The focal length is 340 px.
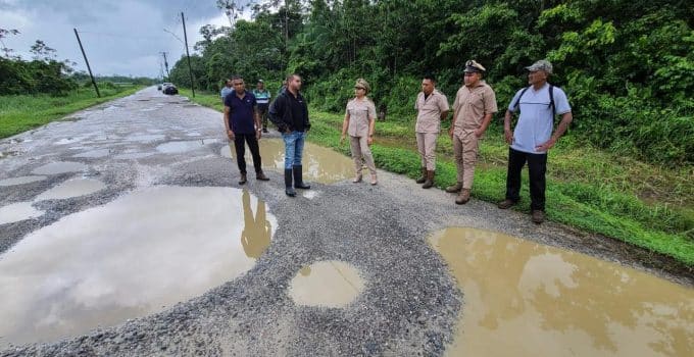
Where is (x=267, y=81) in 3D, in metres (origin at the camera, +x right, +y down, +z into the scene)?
(-5.84, -7.19, 24.81)

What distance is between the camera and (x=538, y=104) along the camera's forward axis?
3.82 m

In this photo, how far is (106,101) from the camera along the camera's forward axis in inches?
1095

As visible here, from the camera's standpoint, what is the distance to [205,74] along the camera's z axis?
136ft

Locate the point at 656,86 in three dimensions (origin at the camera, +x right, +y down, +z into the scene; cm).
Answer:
(627, -187, 680)

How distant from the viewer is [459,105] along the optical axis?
4617 mm

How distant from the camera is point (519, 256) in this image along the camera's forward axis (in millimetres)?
3328

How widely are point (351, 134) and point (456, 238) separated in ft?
7.98

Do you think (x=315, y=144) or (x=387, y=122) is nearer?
(x=315, y=144)

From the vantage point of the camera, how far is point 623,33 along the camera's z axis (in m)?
7.64

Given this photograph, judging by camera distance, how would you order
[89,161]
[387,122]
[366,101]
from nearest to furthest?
[366,101] → [89,161] → [387,122]

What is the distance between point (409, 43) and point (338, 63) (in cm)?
591

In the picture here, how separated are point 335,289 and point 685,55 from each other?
850cm

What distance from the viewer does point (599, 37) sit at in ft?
25.6

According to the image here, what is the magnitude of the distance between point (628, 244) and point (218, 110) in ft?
57.9

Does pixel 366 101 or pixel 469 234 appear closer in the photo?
pixel 469 234

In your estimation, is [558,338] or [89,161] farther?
[89,161]

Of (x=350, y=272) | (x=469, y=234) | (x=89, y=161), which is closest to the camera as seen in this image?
(x=350, y=272)

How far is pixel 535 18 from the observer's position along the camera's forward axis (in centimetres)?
1029

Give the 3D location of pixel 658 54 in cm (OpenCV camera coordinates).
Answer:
(642, -255, 692)

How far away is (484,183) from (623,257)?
2.18 m

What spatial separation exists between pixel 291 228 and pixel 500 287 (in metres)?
2.23

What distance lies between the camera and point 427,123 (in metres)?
5.04
